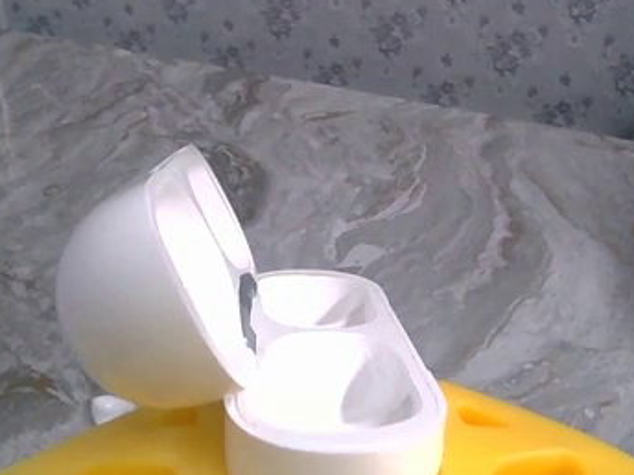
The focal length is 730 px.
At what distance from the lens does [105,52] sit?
2.335 feet

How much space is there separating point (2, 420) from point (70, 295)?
36.0cm

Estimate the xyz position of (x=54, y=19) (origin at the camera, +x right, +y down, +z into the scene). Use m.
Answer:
(-0.301, -0.249, 0.803)

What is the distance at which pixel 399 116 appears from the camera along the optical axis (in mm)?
644

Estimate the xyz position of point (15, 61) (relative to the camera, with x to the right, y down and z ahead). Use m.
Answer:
(-0.294, -0.171, 0.687)

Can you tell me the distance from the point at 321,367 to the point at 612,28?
0.664 metres

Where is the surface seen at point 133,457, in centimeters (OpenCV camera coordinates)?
(-1.8, 2.1, 7.3)

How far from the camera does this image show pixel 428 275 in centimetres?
48.7

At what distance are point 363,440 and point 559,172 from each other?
56.7cm

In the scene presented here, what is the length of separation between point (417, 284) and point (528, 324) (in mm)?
73

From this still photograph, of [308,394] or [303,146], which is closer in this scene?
[308,394]

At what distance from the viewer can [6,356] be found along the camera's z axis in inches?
16.37

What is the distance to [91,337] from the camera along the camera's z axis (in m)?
0.065

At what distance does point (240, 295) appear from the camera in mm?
81

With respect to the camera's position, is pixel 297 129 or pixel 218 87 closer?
pixel 297 129

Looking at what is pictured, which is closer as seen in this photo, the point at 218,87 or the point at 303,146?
the point at 303,146

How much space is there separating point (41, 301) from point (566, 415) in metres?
0.315

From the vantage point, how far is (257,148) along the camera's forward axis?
1.948 feet

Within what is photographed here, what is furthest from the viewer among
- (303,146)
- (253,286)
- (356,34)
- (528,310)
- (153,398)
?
(356,34)

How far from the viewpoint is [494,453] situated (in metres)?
0.073

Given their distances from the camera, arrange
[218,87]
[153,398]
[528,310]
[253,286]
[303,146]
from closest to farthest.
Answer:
1. [153,398]
2. [253,286]
3. [528,310]
4. [303,146]
5. [218,87]

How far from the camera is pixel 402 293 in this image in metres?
0.473

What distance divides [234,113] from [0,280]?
10.06 inches
